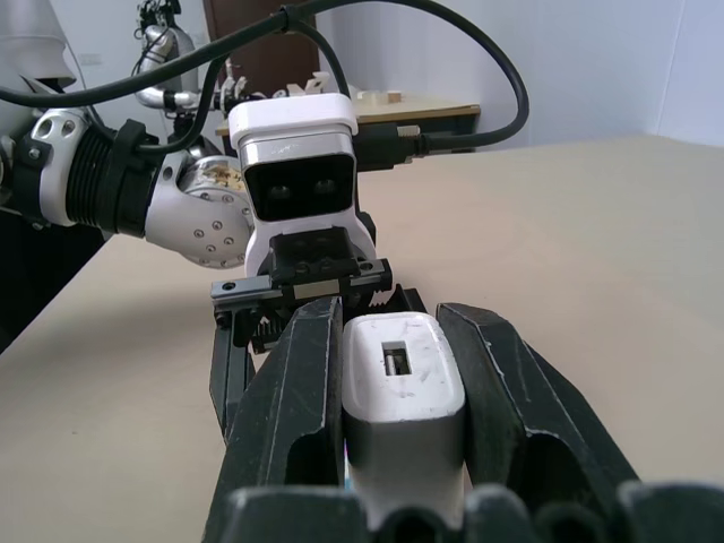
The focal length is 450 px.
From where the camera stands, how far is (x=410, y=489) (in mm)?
81

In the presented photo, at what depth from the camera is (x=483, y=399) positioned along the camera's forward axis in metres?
0.07

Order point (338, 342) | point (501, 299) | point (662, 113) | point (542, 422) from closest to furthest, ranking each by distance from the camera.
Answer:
point (542, 422), point (338, 342), point (501, 299), point (662, 113)

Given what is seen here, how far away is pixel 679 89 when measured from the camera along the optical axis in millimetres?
658

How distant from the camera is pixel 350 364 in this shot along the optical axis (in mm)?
84

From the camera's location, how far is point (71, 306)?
315 mm

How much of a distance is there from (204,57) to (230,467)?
160 mm

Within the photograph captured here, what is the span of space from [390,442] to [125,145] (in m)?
0.22

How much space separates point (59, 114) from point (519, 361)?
0.25m

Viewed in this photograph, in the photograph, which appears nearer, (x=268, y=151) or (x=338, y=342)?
(x=338, y=342)

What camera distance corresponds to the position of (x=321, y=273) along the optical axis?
17.6 cm

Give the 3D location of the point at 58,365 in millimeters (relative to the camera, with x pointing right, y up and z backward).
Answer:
(-167, -52, -246)

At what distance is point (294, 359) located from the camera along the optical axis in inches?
2.81

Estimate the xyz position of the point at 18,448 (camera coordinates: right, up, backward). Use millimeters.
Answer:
(-146, -76, -191)

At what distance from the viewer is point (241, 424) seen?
0.06m

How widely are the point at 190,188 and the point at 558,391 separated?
22.3 centimetres

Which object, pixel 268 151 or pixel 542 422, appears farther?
pixel 268 151

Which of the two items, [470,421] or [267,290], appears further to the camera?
[267,290]

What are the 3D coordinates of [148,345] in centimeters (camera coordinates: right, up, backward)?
(-12.1, -4.3, -25.8)

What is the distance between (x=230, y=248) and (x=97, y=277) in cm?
17.0

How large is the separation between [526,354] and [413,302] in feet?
0.39

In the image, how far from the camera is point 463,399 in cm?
7.6

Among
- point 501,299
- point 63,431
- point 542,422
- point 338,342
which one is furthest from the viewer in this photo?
point 501,299
